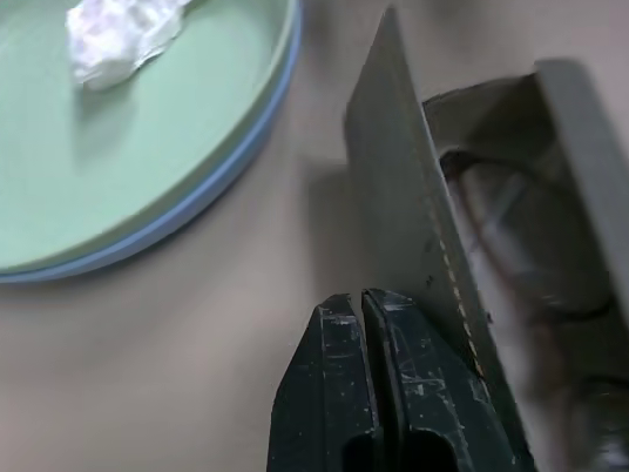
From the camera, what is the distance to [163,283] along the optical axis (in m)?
0.16

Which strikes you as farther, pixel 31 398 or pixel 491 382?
pixel 31 398

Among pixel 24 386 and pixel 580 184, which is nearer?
pixel 580 184

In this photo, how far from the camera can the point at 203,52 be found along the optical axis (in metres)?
0.21

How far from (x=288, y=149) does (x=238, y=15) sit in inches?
3.11

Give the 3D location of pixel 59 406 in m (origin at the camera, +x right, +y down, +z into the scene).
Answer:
(-0.085, 0.057, 0.150)

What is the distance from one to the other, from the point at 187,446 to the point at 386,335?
0.09 meters

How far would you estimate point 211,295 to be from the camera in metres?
0.16

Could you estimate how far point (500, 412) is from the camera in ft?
0.22

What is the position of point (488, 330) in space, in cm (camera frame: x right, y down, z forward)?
(2.8, 1.5, 7.3)

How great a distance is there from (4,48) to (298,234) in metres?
0.20

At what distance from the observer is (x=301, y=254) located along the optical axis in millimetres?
156

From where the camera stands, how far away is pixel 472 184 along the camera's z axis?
14.4 centimetres

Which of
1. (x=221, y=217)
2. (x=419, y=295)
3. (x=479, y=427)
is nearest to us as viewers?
(x=479, y=427)

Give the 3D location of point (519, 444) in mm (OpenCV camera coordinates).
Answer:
(28, 29, 62)

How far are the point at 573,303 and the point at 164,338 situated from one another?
12.4 centimetres

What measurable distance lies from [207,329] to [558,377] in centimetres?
10.3

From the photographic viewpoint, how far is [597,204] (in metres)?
0.11

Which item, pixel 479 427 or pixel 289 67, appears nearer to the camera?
pixel 479 427

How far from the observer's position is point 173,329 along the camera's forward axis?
15.3 cm

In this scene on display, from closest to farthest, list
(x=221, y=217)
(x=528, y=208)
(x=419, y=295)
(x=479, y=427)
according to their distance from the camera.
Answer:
(x=479, y=427) < (x=419, y=295) < (x=528, y=208) < (x=221, y=217)

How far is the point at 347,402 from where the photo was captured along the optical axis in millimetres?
65

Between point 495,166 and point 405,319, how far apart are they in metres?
0.08
